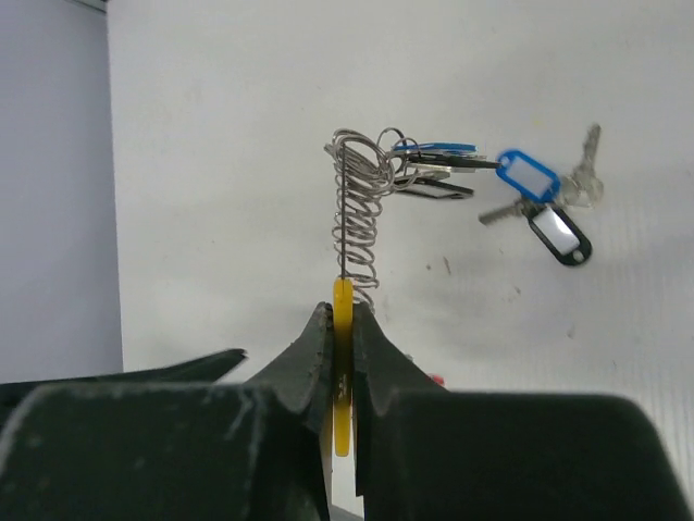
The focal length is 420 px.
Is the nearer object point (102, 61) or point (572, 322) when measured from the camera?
point (572, 322)

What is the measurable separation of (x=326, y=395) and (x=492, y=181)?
27.0 centimetres

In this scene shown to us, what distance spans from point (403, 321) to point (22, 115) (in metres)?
0.715

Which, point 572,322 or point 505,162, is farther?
point 505,162

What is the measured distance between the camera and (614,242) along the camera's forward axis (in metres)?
0.258

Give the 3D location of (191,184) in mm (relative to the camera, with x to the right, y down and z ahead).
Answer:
(-207, -102, 565)

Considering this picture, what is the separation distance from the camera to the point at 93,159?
0.756 metres

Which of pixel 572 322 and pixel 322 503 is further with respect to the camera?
pixel 572 322

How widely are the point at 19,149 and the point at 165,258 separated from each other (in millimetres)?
319

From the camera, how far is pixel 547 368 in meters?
0.284

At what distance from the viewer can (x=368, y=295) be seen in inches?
14.90

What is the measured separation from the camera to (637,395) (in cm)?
25.1

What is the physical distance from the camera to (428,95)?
33.7 centimetres

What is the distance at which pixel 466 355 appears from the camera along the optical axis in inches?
12.63

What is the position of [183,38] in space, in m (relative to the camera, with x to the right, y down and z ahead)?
(-0.223, -0.302, 0.574)

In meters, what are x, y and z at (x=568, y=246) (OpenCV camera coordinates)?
(0.143, -0.009, 0.271)

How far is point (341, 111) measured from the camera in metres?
0.395

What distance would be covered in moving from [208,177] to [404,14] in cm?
31.0

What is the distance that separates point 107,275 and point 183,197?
0.994 ft

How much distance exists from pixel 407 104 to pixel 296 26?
6.74 inches

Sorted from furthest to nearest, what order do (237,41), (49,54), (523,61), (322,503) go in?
(49,54)
(237,41)
(523,61)
(322,503)

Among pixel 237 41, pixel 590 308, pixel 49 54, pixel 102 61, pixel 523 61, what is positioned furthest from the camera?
pixel 102 61

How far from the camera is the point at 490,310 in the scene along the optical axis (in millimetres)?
308
